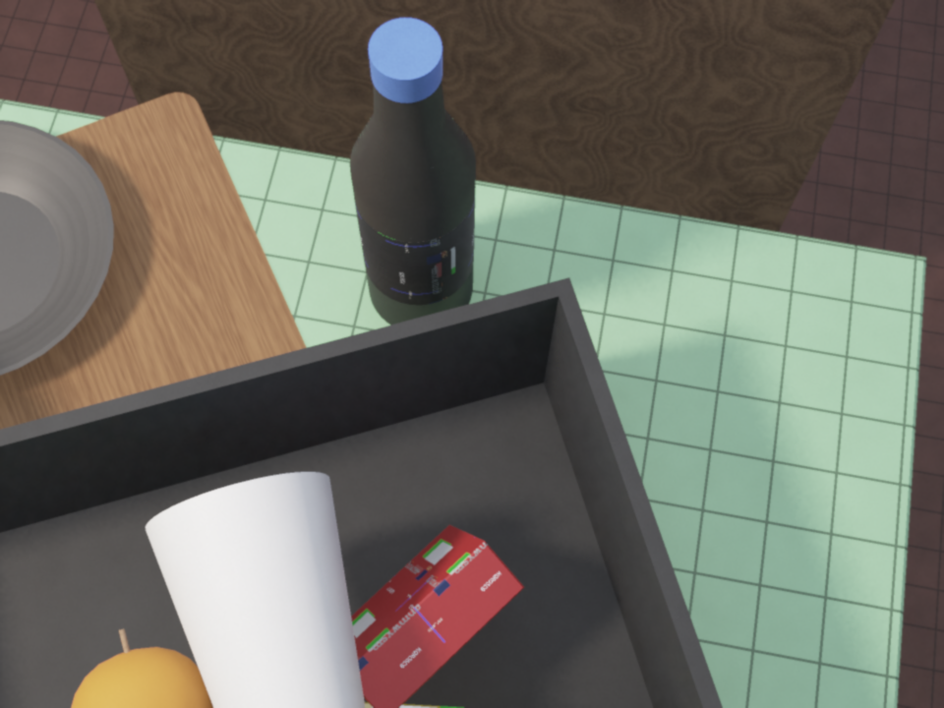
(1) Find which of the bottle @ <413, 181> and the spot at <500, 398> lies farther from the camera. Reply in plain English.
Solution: the spot at <500, 398>
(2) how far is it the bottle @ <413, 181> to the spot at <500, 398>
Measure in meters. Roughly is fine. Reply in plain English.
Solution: The distance is about 0.17 metres.
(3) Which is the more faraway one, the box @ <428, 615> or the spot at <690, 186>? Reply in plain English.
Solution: The spot at <690, 186>.
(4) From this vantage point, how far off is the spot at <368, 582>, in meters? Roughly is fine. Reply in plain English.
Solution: Approximately 0.67 metres.
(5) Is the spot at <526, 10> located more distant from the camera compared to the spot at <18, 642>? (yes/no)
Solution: Yes.
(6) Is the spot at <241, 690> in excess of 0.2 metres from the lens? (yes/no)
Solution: Yes.
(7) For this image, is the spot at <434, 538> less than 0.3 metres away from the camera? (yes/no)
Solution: No.
